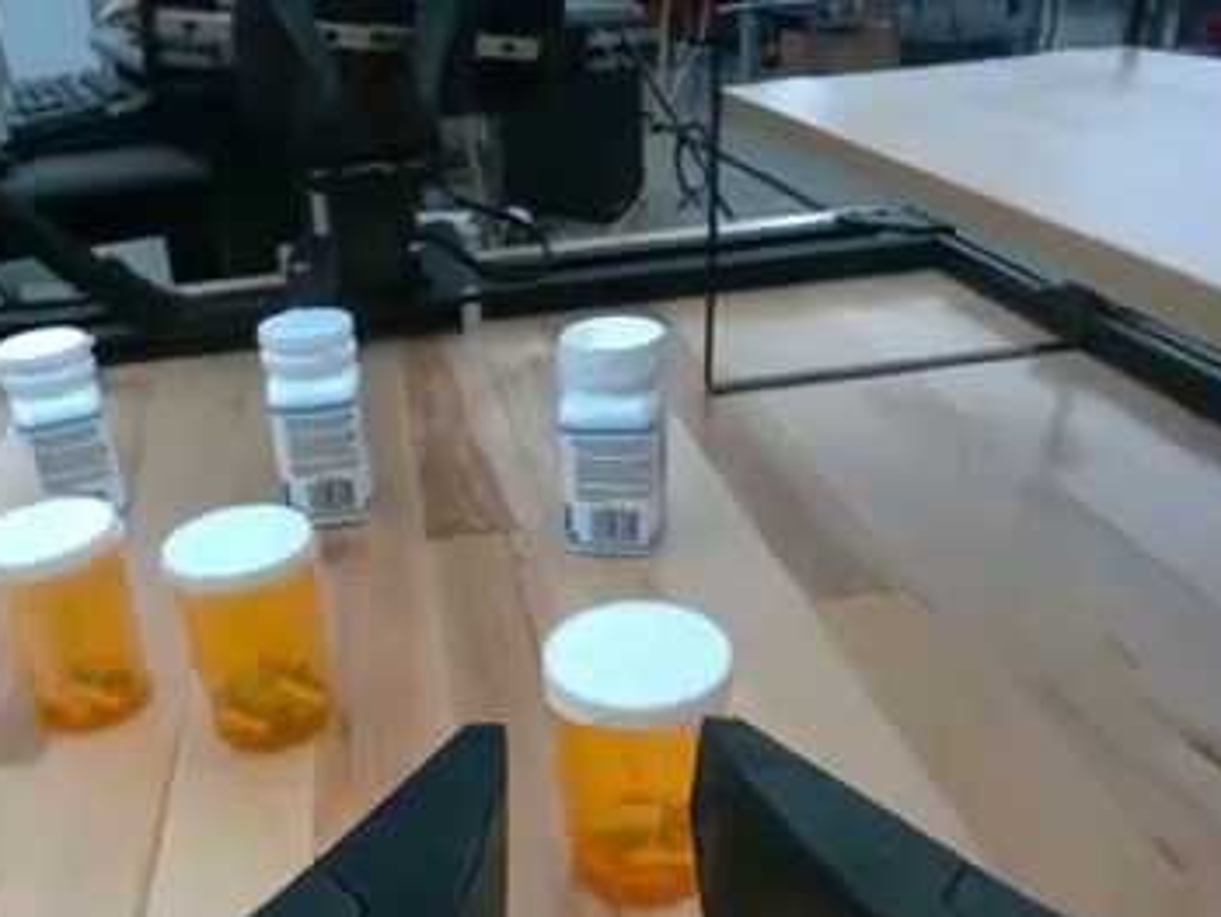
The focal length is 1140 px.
Turn the image a quarter turn counterclockwise. Which of the white bottle at 308,339 or the white cap at 633,653 would then be further right? Answer: The white cap
Placing cropped thumbnails of the white cap at 633,653 and the white bottle at 308,339 side by side in their original left-to-right order, which would be at the left end, the white bottle at 308,339 or the white cap at 633,653? Answer: The white bottle
If this photo were rotated 90 degrees clockwise, would the white bottle at 308,339 end up below or above the white cap at 633,653? Answer: Above
If your eyes travel down the frame, which of the white cap at 633,653 or the white bottle at 308,339 is the final one they meet? Answer: The white cap
